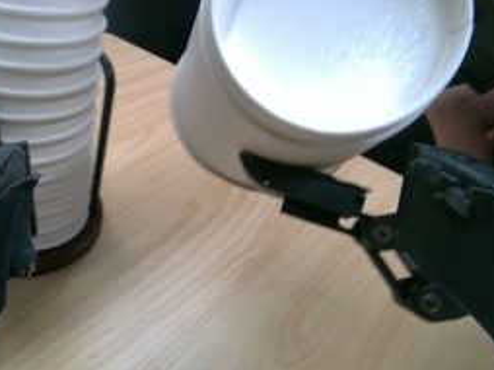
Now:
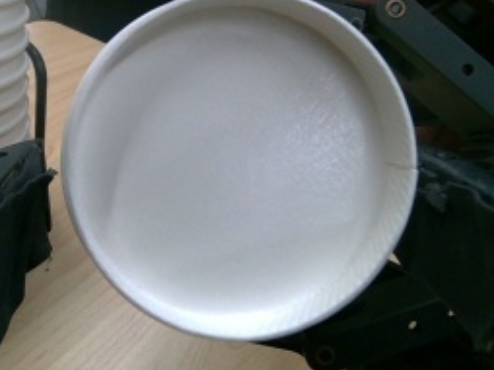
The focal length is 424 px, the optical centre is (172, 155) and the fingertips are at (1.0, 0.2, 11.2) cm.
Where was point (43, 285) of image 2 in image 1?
[97, 285]
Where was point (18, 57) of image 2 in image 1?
[92, 65]
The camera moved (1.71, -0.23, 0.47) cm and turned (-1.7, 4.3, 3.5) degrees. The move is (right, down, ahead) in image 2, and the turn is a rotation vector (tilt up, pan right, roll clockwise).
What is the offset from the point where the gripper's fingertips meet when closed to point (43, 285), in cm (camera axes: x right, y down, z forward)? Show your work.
In image 1: (97, 285)
Lens distortion: small
Without the rotation = (97, 285) rotated by (1.7, -4.3, -3.5) degrees = (72, 279)
Disparity in x = 72 - 43 = 29 px
Pixels from centre = 72 - 172 = -100 px
Depth = (focal length * move right - pixels from centre * move ahead) / disparity = (424 * 1.71 - (-100) * 0.47) / 29 = (725.04 - (-47)) / 29 = 772.04 / 29 = 26.6 cm
Right of the camera = (x - centre x) * depth / focal length = (43 - 172) * 26.6 / 424 = -8.1 cm
Down from the camera = (y - centre y) * depth / focal length = (285 - 155) * 26.6 / 424 = 8.2 cm
From the fingertips = (right, down, depth) - fingertips = (-8.1, 8.2, 26.6) - (1.0, 0.2, 11.2) = (-9.1, 8.0, 15.4) cm
Would the fingertips close on that exact spot? no
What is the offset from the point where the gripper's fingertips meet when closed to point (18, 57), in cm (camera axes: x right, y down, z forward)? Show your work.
In image 1: (92, 65)
Lens distortion: small
Without the rotation = (92, 65) rotated by (1.7, -4.3, -3.5) degrees = (52, 56)
Disparity in x = 52 - 18 = 34 px
Pixels from centre = 52 - 172 = -120 px
Depth = (focal length * move right - pixels from centre * move ahead) / disparity = (424 * 1.71 - (-120) * 0.47) / 34 = (725.04 - (-56.4)) / 34 = 781.44 / 34 = 23.0 cm
Right of the camera = (x - centre x) * depth / focal length = (18 - 172) * 23.0 / 424 = -8.4 cm
Down from the camera = (y - centre y) * depth / focal length = (57 - 155) * 23.0 / 424 = -5.3 cm
From the fingertips = (right, down, depth) - fingertips = (-8.4, -5.3, 23.0) - (1.0, 0.2, 11.2) = (-9.4, -5.5, 11.8) cm
Would the fingertips close on that exact spot? no
